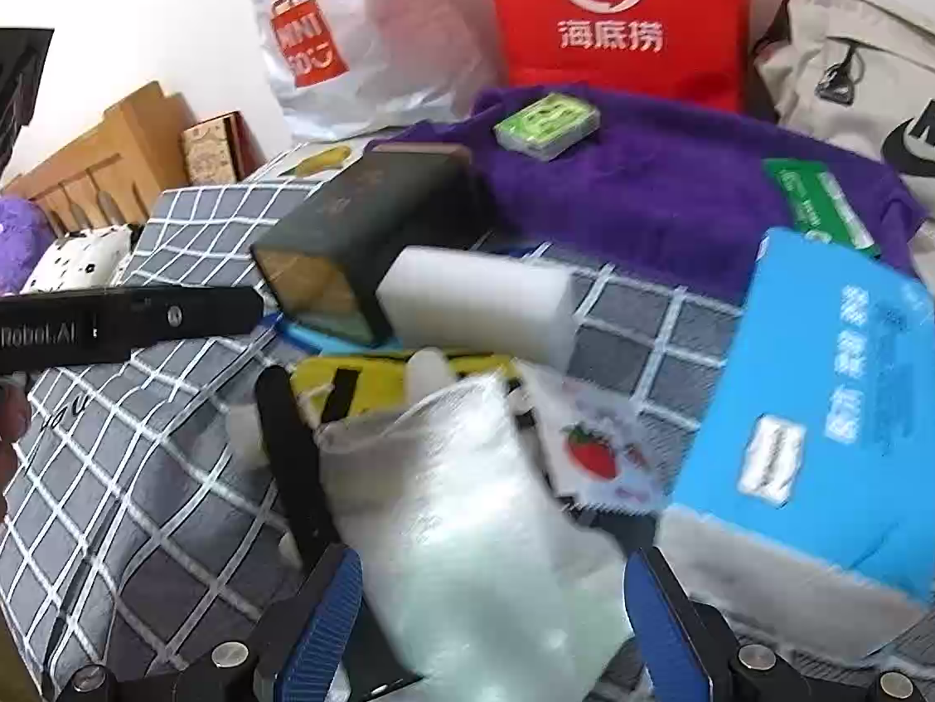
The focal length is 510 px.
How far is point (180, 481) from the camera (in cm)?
22.5
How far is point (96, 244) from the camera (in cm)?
96.3
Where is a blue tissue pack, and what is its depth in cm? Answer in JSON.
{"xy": [802, 519], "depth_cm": 11.5}
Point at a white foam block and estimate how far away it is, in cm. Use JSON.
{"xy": [443, 299], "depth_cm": 20.7}
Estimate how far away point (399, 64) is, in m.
0.389
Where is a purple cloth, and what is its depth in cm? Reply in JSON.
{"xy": [673, 193], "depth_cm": 31.1}
